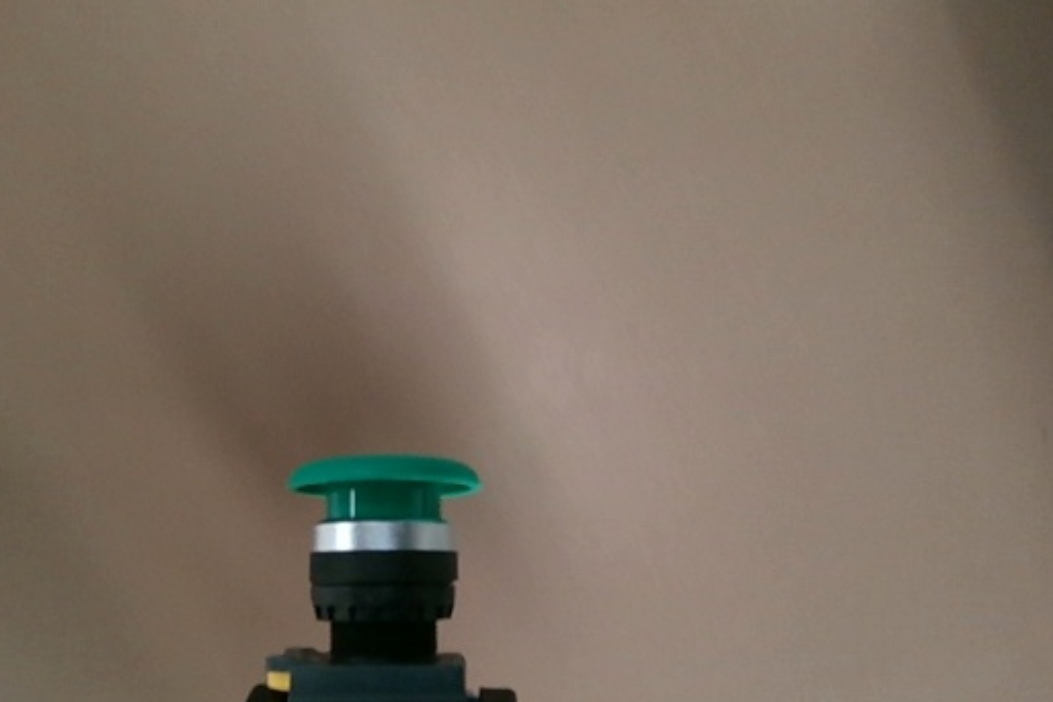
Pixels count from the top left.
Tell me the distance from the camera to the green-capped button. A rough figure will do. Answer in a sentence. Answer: From the lens, the green-capped button is about 154 mm away.
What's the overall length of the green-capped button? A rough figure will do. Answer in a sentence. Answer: Based on the photo, the length of the green-capped button is estimated at 37 mm.
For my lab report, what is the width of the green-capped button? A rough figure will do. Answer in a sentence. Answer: The span of the green-capped button from edge to edge is 12 mm.
